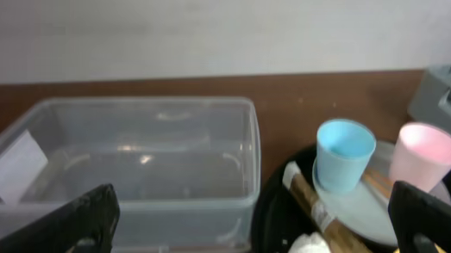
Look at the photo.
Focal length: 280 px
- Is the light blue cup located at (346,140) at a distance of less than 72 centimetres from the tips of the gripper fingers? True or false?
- True.
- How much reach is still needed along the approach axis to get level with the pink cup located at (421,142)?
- I'd say 26.5 centimetres.
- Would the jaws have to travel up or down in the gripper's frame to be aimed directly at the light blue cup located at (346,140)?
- You'd move down.
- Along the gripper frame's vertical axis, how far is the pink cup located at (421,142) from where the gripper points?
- It's 16.3 centimetres down.
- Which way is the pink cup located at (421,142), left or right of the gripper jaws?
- Right for the pink cup located at (421,142).
